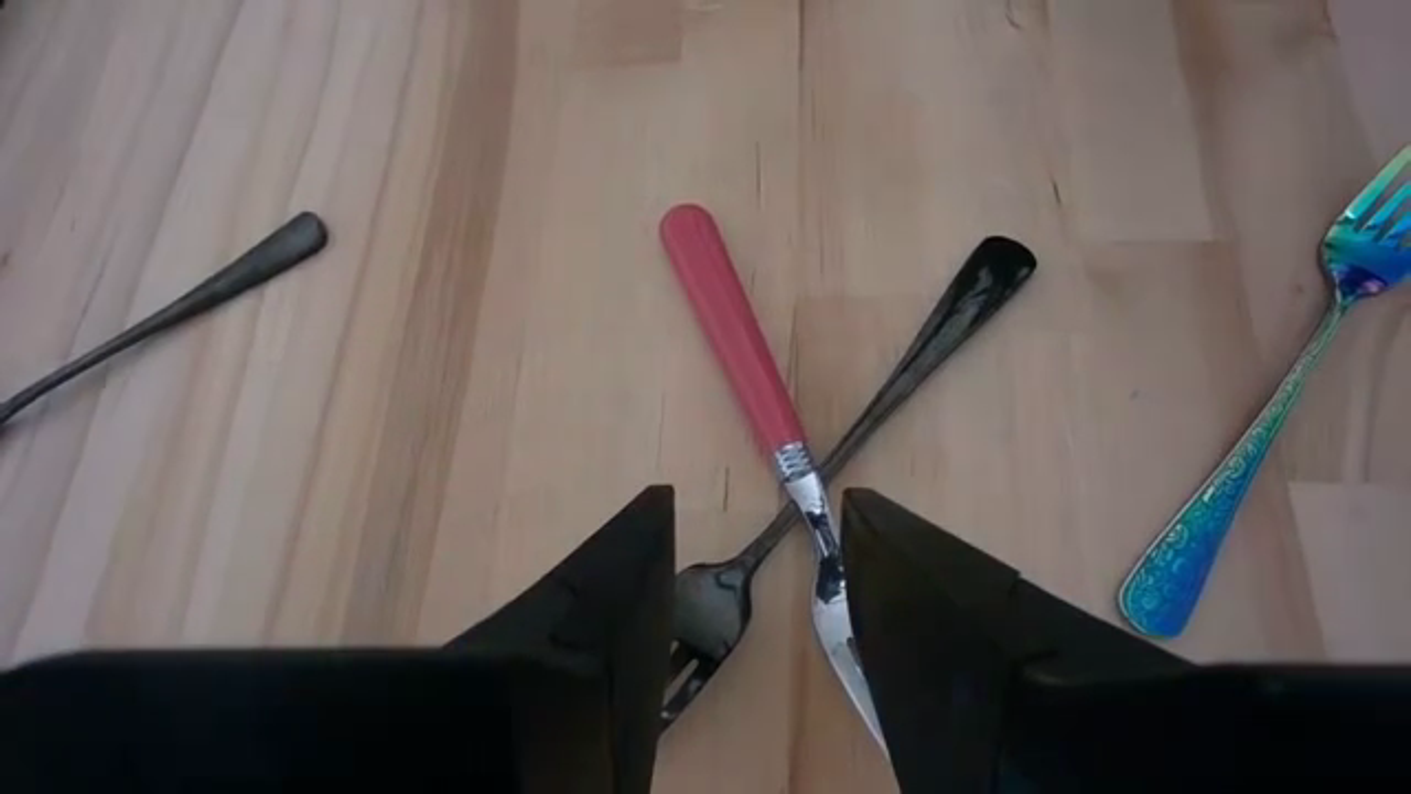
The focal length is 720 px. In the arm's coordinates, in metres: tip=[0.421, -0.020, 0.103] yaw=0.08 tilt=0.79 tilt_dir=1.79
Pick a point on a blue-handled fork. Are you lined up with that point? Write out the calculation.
Blue-handled fork: at (1363, 243)
Going straight down, the gripper lands at: (796, 623)
Error right in the image ≈ 0.179 m
Error up in the image ≈ 0.107 m
Image right, in the arm's axes = (cos(yaw), sin(yaw)) = (cos(0.08), sin(0.08)) = (0.997, 0.080)
Image up, in the arm's axes = (-sin(yaw), cos(yaw)) = (-0.080, 0.997)
Move = error right × image right + error up × image up = 0.179 × (0.997, 0.080) + 0.107 × (-0.080, 0.997) = (0.170, 0.121) m
New position = tip + move = (0.421, -0.020) + (0.170, 0.121) = (0.591, 0.101) m
Distance to move = √(0.170² + 0.121²) = 0.209 m
Lined up (within 0.02 m)? 0.209 ≥ 0.02, so no
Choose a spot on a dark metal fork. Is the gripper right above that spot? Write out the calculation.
Dark metal fork: at (713, 583)
Going straight down, the gripper lands at: (796, 623)
Error right in the image ≈ -0.022 m
Error up in the image ≈ 0.010 m
Image right, in the arm's axes = (cos(yaw), sin(yaw)) = (cos(0.08), sin(0.08)) = (0.997, 0.080)
Image up, in the arm's axes = (-sin(yaw), cos(yaw)) = (-0.080, 0.997)
Move = error right × image right + error up × image up = -0.022 × (0.997, 0.080) + 0.010 × (-0.080, 0.997) = (-0.023, 0.008) m
New position = tip + move = (0.421, -0.020) + (-0.023, 0.008) = (0.398, -0.012) m
Distance to move = √((-0.023)² + 0.008²) = 0.024 m
Lined up (within 0.02 m)? 0.024 ≥ 0.02, so no
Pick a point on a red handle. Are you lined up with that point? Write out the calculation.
Red handle: at (693, 241)
Going straight down, the gripper lands at: (796, 623)
Error right in the image ≈ -0.029 m
Error up in the image ≈ 0.126 m
Image right, in the arm's axes = (cos(yaw), sin(yaw)) = (cos(0.08), sin(0.08)) = (0.997, 0.080)
Image up, in the arm's axes = (-sin(yaw), cos(yaw)) = (-0.080, 0.997)
Move = error right × image right + error up × image up = -0.029 × (0.997, 0.080) + 0.126 × (-0.080, 0.997) = (-0.039, 0.123) m
New position = tip + move = (0.421, -0.020) + (-0.039, 0.123) = (0.382, 0.103) m
Distance to move = √((-0.039)² + 0.123²) = 0.129 m
Lined up (within 0.02 m)? 0.129 ≥ 0.02, so no
